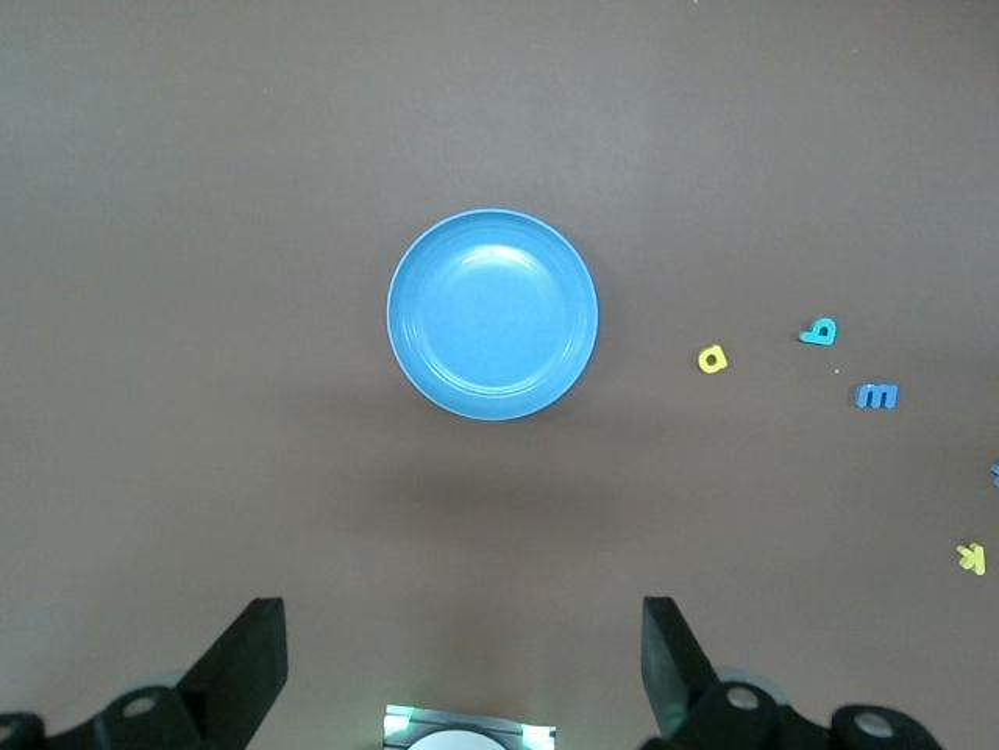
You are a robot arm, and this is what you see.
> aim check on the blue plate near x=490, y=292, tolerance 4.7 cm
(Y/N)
N
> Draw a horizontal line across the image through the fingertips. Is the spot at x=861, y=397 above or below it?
above
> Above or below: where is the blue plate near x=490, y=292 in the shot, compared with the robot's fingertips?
above
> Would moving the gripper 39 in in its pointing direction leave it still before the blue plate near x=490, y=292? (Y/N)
N
